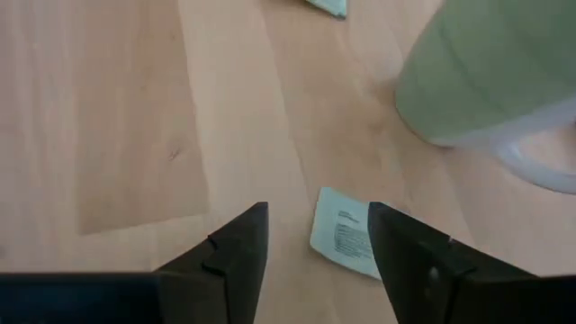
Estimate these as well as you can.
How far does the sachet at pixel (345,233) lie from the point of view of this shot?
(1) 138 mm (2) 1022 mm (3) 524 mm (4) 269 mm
1
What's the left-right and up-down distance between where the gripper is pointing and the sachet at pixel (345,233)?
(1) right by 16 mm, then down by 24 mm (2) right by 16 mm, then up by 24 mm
1
